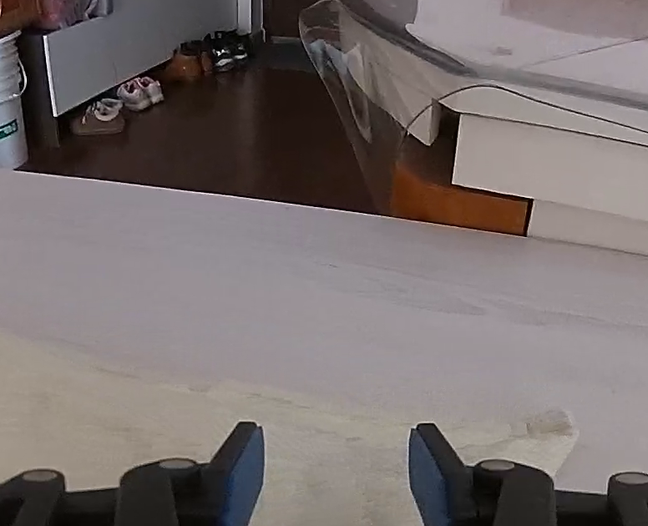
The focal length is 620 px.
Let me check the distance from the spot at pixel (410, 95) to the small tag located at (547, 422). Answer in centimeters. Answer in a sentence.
The actual distance between the spot at pixel (410, 95) and the small tag located at (547, 422) is close to 19 centimetres.
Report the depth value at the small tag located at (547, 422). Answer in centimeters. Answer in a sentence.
Looking through the camera, the small tag located at (547, 422) is about 21 centimetres away.
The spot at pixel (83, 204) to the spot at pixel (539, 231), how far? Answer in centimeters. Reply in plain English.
Straight-line distance, the spot at pixel (83, 204) to the spot at pixel (539, 231): 27 centimetres.
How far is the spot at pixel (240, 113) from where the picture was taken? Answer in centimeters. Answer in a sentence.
In camera coordinates, the spot at pixel (240, 113) has a depth of 241 centimetres.
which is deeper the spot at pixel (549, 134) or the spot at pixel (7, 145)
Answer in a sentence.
Depth comparison of the spot at pixel (549, 134) and the spot at pixel (7, 145): the farther is the spot at pixel (7, 145).
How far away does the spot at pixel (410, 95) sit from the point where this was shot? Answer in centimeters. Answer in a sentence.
The spot at pixel (410, 95) is at a depth of 33 centimetres.
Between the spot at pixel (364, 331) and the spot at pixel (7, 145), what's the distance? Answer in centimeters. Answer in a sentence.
The distance separating the spot at pixel (364, 331) and the spot at pixel (7, 145) is roughly 201 centimetres.
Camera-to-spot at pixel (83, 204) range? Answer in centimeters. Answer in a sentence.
The camera sees the spot at pixel (83, 204) at a depth of 36 centimetres.
